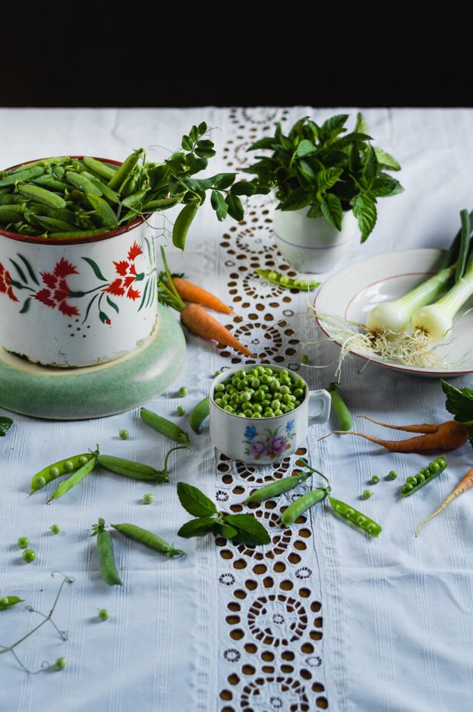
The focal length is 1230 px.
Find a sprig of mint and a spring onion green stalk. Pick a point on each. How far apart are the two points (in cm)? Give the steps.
Sprig of mint: at (327, 170), depth ≈ 121.1 cm
Spring onion green stalk: at (424, 291), depth ≈ 122.4 cm
Offset across the image ≈ 15.3 cm
Depth offset = 122.4 − 121.1 = 1.3 cm
Straight-line distance = √(offset across the image² + depth offset²) = √(15.3² + 1.3²) = 15.4 cm
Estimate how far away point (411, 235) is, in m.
1.38
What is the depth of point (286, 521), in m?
1.00
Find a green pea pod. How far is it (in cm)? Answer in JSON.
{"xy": [148, 539], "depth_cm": 98.9}
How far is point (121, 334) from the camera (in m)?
1.11
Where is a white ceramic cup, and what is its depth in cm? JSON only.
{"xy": [263, 429], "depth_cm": 103.4}
